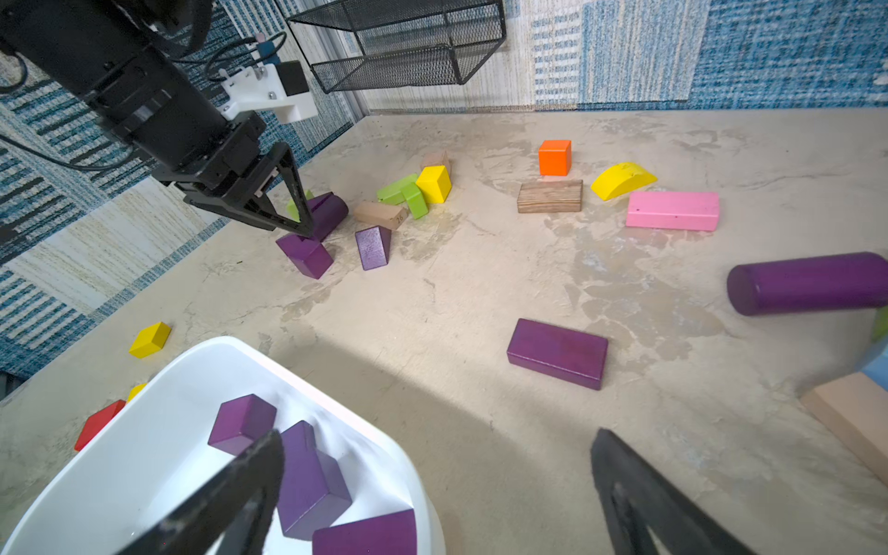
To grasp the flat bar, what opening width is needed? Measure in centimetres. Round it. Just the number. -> 3
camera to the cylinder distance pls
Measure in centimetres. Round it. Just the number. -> 17
